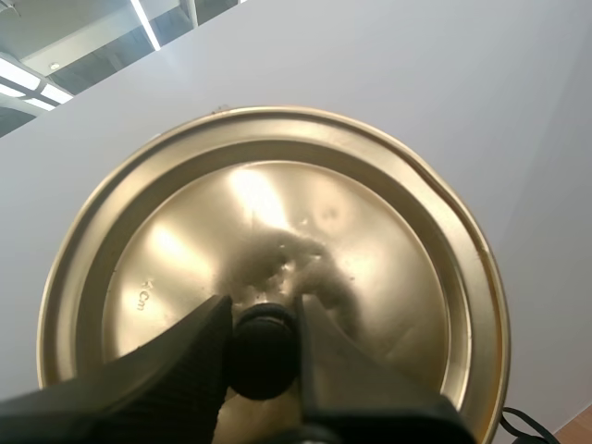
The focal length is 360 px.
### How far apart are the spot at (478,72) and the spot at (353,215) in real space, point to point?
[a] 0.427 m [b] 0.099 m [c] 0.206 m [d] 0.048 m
a

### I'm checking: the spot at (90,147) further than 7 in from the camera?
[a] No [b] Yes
b

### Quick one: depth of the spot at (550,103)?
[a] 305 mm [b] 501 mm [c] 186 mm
b

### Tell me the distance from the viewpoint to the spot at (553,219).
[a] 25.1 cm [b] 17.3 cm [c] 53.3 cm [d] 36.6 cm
c

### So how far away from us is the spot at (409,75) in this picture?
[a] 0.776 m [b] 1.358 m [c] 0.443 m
c

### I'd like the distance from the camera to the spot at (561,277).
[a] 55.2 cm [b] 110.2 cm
a

